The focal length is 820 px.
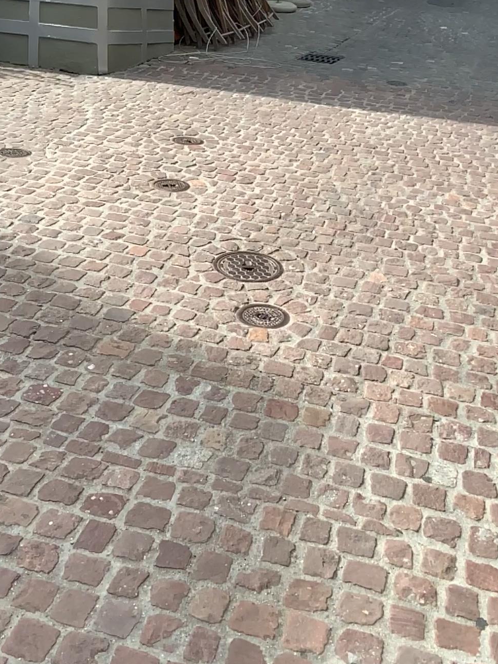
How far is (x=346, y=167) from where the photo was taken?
15.6 ft

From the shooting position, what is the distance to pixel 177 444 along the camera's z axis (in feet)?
7.90

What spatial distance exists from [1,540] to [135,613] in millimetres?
397

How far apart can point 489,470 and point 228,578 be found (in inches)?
35.3

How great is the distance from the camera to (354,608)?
75.2 inches

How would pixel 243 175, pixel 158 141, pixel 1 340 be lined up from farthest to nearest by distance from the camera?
pixel 158 141 > pixel 243 175 > pixel 1 340

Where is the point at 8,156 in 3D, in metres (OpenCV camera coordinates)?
(-1.33, -0.98, 4.51)

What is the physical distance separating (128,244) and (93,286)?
0.42 m

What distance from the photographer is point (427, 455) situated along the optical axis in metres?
2.45

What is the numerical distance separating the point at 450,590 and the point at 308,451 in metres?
0.60

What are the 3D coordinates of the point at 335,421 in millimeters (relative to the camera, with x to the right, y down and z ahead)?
(271, 278, 2568)

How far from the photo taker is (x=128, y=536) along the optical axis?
2.05 metres

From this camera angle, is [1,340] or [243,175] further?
[243,175]

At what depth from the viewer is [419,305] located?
10.8 feet

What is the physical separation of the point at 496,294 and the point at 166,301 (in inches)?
54.8

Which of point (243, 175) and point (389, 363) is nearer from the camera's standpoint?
point (389, 363)

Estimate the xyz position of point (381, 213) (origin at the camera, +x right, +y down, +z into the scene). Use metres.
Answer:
(0.68, -0.61, 4.15)

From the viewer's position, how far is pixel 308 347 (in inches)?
115

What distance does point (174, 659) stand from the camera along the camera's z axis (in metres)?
1.75

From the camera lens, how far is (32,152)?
4592 mm

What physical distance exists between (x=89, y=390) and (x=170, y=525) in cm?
66

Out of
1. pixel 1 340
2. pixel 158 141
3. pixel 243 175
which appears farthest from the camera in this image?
pixel 158 141
